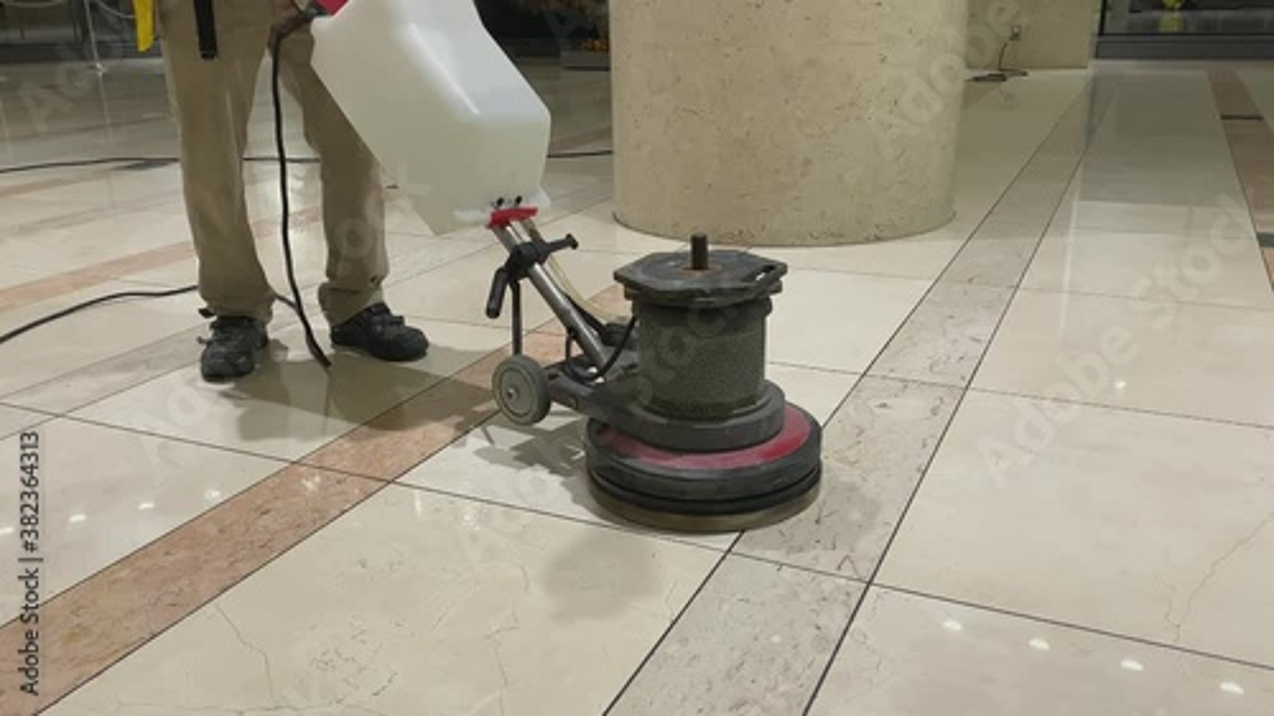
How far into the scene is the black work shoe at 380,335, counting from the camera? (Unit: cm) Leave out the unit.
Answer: 399
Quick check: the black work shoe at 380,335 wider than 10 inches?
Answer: No.
